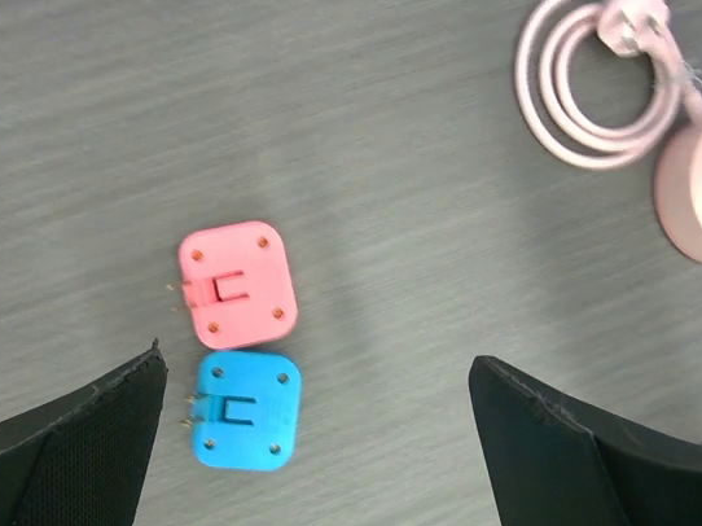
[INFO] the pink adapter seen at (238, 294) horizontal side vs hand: left
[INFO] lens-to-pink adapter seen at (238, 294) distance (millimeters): 281
